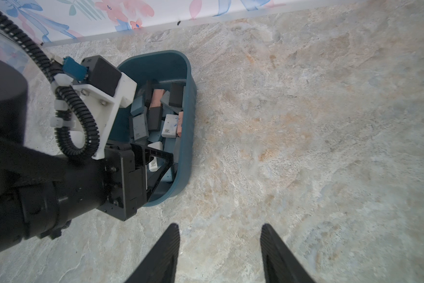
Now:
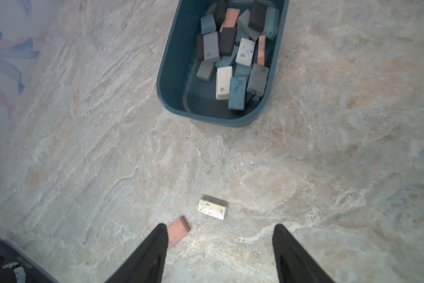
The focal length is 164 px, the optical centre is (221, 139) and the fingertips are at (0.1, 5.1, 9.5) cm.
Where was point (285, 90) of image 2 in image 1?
[210, 153]
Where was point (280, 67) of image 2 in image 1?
[203, 132]
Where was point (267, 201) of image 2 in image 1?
[207, 266]
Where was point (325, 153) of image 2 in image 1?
[249, 206]
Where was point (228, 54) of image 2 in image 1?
[156, 130]
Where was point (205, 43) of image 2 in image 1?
[134, 125]
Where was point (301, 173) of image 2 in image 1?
[232, 231]
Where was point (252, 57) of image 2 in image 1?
[176, 130]
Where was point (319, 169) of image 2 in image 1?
[246, 223]
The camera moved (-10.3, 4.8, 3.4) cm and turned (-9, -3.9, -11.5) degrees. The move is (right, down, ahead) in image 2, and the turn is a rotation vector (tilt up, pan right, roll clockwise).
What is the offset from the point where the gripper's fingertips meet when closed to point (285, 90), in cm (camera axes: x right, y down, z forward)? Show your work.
In image 1: (210, 153)
Lens distortion: small
Without the rotation = (210, 153) rotated by (9, 3.9, 11.5) degrees = (221, 126)
Shift in x = 221 − 285 = -64 px
Pixels from centre = 221 − 221 = 0 px
Depth = (focal length × move right − pixels from centre × move ahead) / shift = (164 × (-10.3) − 0 × 3.4) / (-64) = (-1689.2 − 0) / (-64) = -1689.2 / (-64) = 26.4 cm
Right of the camera ≈ 10.5 cm
Down from the camera ≈ -7.4 cm
From the fingertips = (right, down, depth) − fingertips = (10.5, -7.4, 26.4) − (0.1, 5.1, 9.5) = (10.4, -12.5, 16.9) cm
Is that point where the fingertips would close? no
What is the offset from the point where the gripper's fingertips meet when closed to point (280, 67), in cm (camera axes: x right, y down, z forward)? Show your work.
In image 1: (203, 132)
Lens distortion: small
Without the rotation = (203, 132) rotated by (9, 3.9, 11.5) degrees = (218, 104)
Shift in x = 218 − 280 = -62 px
Pixels from centre = 218 − 221 = -3 px
Depth = (focal length × move right − pixels from centre × move ahead) / shift = (164 × (-10.3) − (-3) × 3.4) / (-62) = (-1689.2 − (-10.2)) / (-62) = -1679 / (-62) = 27.1 cm
Right of the camera ≈ 9.9 cm
Down from the camera ≈ -11.2 cm
From the fingertips = (right, down, depth) − fingertips = (9.9, -11.2, 27.1) − (0.1, 5.1, 9.5) = (9.8, -16.3, 17.6) cm
Is that point where the fingertips would close? no
